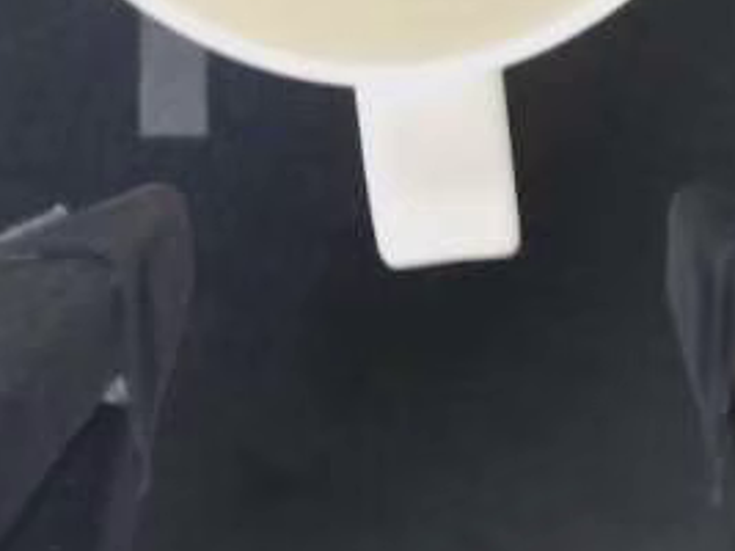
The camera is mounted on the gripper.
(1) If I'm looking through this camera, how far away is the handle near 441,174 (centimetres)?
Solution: It's 17 centimetres away.
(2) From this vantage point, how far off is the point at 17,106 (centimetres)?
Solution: About 26 centimetres.
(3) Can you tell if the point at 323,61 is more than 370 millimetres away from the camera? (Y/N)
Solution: N
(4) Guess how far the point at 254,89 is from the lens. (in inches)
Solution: 10 inches, roughly.
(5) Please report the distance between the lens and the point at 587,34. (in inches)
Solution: Close to 10 inches.
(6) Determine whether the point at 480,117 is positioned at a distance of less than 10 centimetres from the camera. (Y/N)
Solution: N
